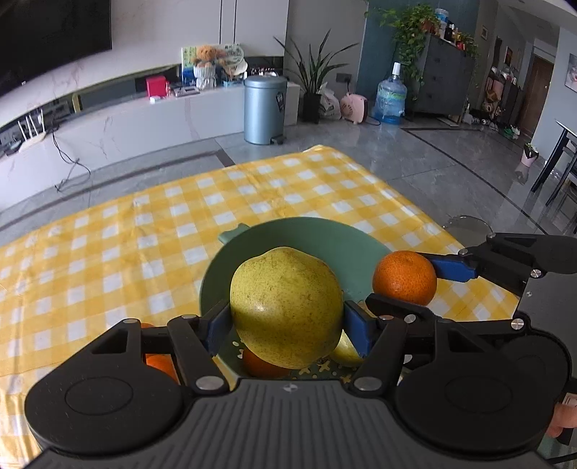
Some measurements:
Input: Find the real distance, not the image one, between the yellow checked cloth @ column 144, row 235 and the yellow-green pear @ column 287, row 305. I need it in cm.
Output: 33.8
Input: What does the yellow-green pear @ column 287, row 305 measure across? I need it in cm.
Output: 5.7
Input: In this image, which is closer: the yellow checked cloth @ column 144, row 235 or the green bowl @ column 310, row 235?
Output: green bowl
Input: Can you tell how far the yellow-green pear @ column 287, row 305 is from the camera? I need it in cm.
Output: 11.8
